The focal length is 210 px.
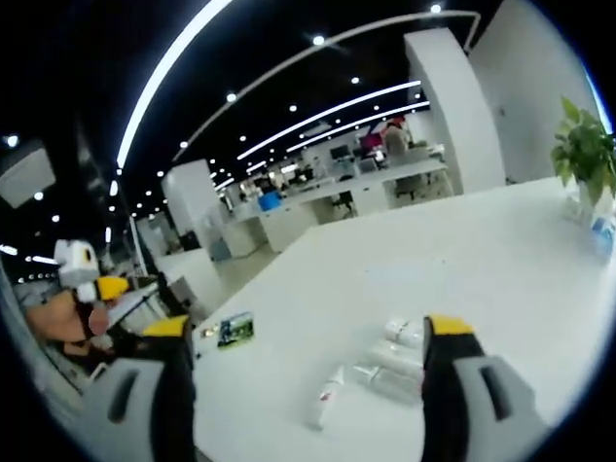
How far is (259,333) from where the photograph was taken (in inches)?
18.06

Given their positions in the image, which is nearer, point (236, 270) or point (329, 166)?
point (236, 270)

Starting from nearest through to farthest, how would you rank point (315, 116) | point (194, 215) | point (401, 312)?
point (401, 312) < point (194, 215) < point (315, 116)

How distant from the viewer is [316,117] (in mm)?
4703

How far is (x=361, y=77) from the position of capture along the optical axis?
3263 millimetres

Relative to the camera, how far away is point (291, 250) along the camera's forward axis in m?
0.992

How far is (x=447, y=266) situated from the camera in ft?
1.372

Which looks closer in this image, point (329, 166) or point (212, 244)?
point (212, 244)

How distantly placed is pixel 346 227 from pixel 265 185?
4788mm

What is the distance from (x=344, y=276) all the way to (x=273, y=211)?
2.591 m

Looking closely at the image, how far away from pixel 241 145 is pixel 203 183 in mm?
1626

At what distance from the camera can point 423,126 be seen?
4870 mm

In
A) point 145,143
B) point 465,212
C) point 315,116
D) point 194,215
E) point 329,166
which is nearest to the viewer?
point 465,212

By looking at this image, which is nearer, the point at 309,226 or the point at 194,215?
the point at 309,226

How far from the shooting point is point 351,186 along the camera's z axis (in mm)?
2596

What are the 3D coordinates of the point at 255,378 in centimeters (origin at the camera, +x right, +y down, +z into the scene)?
(-10.3, 29.0, 31.3)

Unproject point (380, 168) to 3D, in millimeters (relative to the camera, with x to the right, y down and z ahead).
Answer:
(1584, -1353, 4087)

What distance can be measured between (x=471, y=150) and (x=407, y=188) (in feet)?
4.333

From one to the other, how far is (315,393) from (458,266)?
425 millimetres

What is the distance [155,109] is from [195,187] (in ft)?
8.193

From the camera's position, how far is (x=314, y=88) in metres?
3.449

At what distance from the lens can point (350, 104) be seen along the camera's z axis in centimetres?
458.1

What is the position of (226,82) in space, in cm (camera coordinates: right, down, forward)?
(-122.5, -222.7, 226.5)
